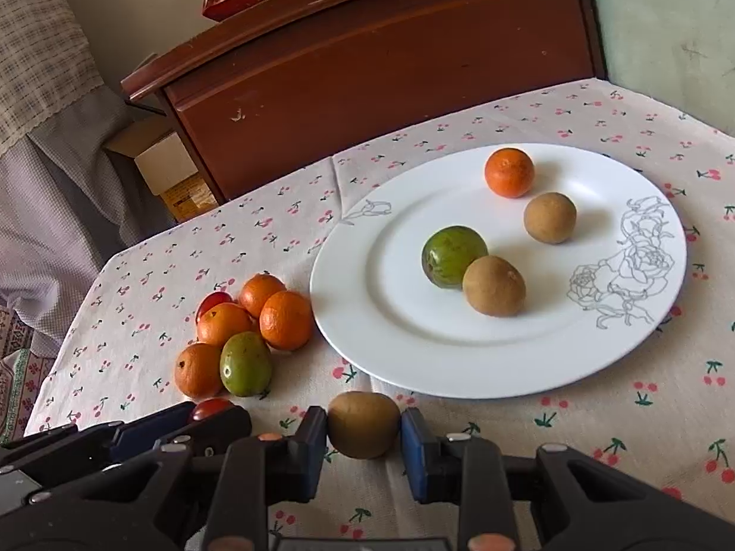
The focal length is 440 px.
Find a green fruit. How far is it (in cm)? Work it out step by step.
Position in the image: (449, 254)
Opposite edges: (431, 281), (470, 228)
Apparent size = √((470 - 431)² + (281 - 228)²) = 66 px
True size ≈ 3.2 cm
Depth = focal length × true size / apparent size = 440 × 3.2 / 66 = 21.3 cm
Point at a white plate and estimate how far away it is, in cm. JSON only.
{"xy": [367, 295], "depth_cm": 23.0}
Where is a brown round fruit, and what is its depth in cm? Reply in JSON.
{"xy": [364, 423], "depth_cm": 13.6}
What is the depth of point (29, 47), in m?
0.406
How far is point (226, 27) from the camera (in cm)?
32.6
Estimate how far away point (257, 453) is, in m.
0.088
